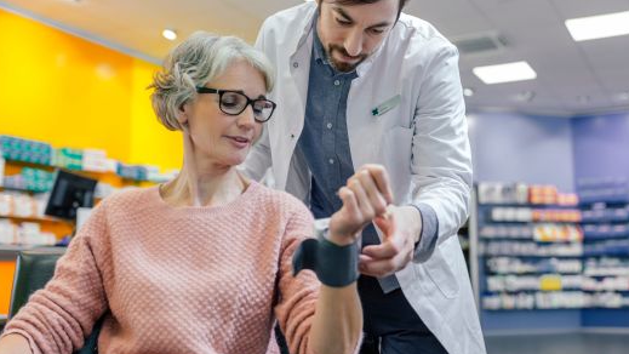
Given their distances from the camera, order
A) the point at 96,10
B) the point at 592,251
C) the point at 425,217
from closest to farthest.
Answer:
1. the point at 425,217
2. the point at 96,10
3. the point at 592,251

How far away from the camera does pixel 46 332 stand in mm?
1355

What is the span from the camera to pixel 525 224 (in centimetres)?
1140

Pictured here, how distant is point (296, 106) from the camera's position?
5.54 feet

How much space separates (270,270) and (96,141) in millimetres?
7217

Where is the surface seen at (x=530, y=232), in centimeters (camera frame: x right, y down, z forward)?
(351, 90, 1132)

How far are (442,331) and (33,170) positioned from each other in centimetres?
648

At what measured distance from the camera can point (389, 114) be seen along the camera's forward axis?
1.64 meters

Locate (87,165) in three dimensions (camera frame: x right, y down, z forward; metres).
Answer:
(-2.56, -0.13, 7.79)

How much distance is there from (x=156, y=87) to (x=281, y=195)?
371mm

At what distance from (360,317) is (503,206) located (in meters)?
10.7

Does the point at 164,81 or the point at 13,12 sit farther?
the point at 13,12

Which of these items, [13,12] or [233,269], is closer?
[233,269]

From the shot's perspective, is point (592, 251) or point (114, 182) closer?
point (114, 182)

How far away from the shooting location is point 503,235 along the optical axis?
36.6 ft

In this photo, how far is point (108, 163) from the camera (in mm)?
8051

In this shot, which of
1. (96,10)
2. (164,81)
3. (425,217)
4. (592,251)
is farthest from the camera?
(592,251)

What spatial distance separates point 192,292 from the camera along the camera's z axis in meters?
1.33

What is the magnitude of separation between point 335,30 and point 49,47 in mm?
6912

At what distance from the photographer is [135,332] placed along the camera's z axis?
133 centimetres

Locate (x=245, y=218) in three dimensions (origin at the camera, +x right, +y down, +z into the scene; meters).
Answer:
(-0.14, 0.09, 1.43)

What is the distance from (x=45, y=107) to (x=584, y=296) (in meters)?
8.73

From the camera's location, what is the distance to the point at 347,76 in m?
1.66
